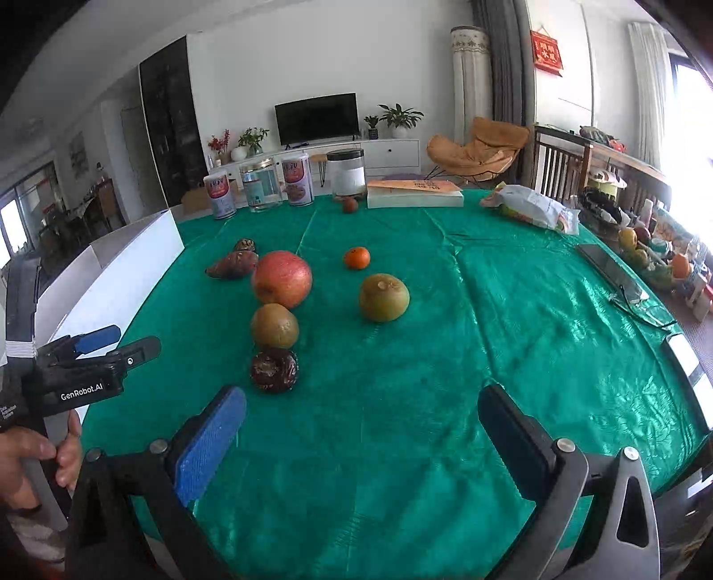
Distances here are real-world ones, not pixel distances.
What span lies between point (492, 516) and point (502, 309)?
0.23m

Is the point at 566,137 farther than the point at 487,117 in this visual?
No

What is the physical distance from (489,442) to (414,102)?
3.13 m

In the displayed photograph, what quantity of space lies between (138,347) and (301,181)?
0.54 metres

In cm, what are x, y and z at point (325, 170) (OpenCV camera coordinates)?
(-35.9, -140.4, 256.9)

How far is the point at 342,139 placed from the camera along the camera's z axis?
2579 mm

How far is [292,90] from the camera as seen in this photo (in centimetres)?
218.1

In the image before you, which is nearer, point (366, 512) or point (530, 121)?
point (366, 512)

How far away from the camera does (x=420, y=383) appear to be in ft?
0.76

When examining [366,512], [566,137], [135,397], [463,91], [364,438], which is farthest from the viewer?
[463,91]

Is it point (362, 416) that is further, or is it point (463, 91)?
point (463, 91)

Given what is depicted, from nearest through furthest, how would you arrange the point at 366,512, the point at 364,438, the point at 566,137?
the point at 366,512, the point at 364,438, the point at 566,137

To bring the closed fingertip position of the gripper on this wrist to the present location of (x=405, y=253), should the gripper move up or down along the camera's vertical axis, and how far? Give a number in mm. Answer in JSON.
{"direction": "up", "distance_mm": 117}

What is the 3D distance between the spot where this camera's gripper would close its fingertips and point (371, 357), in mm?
133

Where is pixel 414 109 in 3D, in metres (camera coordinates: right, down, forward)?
(0.573, -2.099, 2.325)

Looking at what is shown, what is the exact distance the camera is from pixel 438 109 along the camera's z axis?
7.584ft

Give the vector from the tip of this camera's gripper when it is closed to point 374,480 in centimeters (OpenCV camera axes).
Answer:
(0.9, 8.8, 4.2)

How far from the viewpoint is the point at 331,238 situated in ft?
1.51

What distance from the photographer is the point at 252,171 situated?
565 millimetres

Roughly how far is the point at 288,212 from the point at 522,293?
504 mm

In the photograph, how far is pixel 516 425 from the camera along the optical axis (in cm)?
7.4

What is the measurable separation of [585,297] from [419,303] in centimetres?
25.2

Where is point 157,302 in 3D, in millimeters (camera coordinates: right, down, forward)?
(-336, -9, 366)

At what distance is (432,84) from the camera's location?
7.010 feet

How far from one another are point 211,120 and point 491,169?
2936 millimetres

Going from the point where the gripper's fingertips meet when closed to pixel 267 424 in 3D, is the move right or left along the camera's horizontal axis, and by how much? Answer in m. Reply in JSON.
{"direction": "left", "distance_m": 0.080}

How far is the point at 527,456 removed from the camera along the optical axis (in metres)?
0.06
